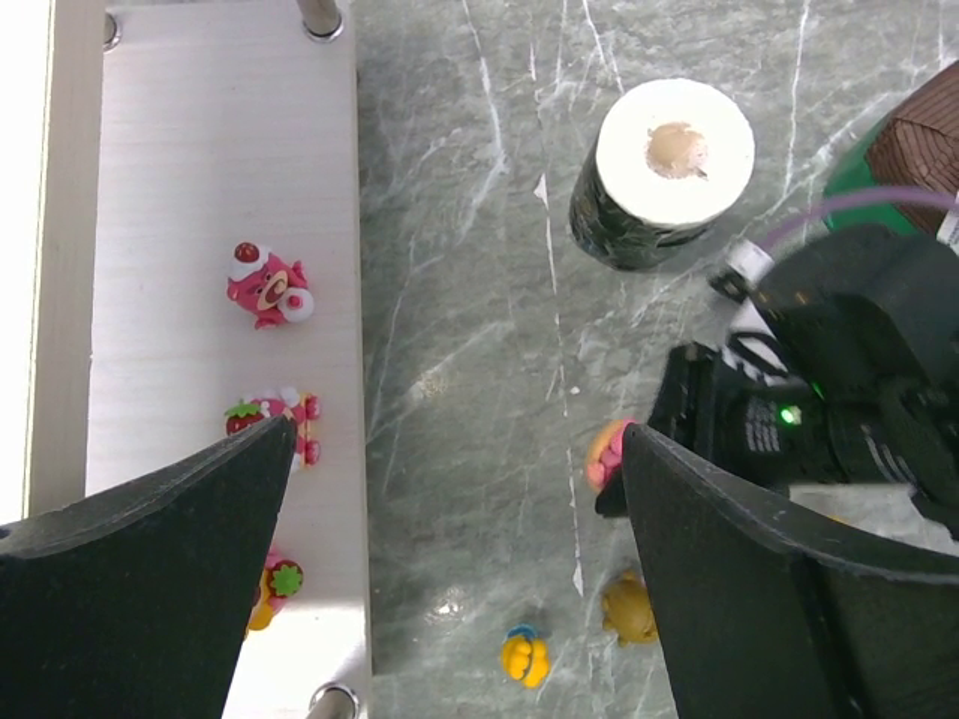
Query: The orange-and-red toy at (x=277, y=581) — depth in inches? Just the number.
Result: 13.7
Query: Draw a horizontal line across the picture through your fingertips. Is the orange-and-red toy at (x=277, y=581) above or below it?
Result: below
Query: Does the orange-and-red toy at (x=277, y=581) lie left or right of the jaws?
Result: left
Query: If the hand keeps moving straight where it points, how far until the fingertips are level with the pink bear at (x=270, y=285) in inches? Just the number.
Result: 6.9
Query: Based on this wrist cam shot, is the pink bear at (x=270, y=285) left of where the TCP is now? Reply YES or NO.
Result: YES
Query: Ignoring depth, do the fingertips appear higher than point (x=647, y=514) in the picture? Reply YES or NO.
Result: YES
